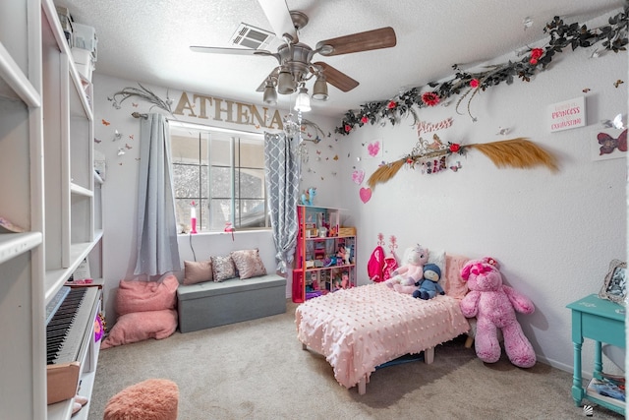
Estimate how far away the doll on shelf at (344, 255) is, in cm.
405.1
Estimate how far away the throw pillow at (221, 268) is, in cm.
329.3
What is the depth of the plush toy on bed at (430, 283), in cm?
272.8
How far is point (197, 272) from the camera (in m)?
3.188
